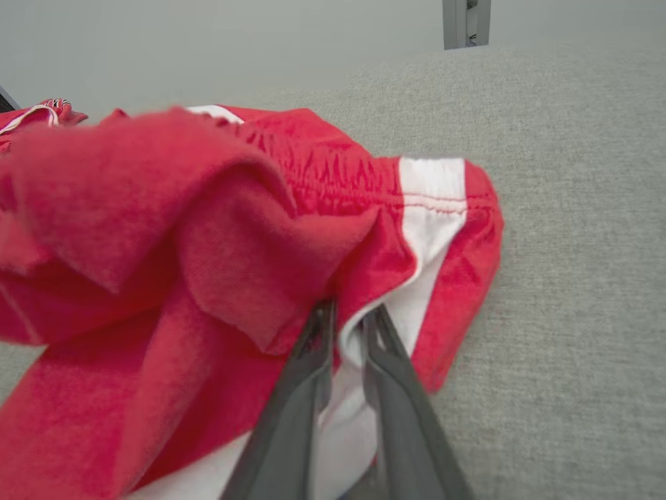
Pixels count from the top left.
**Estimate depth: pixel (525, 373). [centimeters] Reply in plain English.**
The distance between the lens and pixel (525, 373) is 9.8 centimetres.

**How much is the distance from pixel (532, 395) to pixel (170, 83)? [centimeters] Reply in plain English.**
The real-world distance between pixel (532, 395) and pixel (170, 83) is approximately 83.6 centimetres.

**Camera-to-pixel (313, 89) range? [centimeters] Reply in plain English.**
From the lens, pixel (313, 89) is about 29.3 centimetres away.

